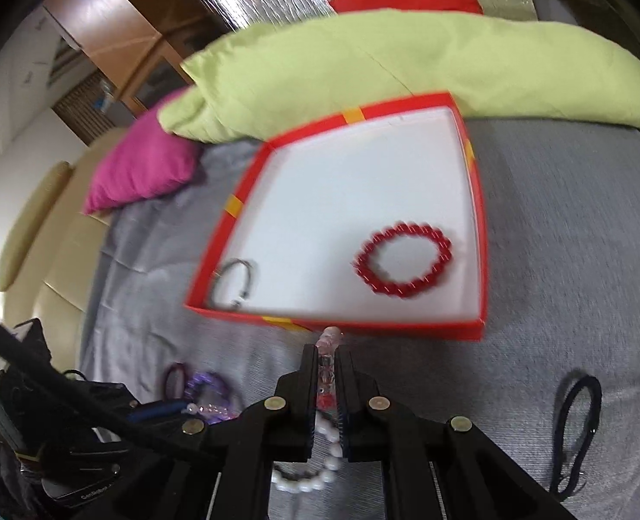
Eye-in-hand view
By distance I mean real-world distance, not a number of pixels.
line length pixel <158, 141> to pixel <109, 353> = 44.6cm
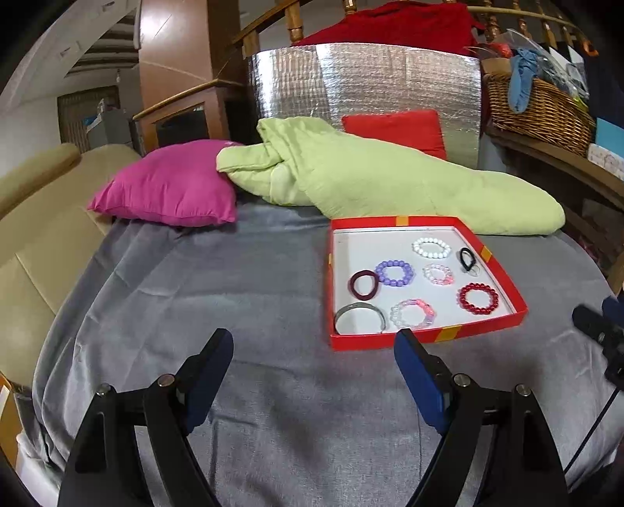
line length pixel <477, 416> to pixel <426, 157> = 51.3cm
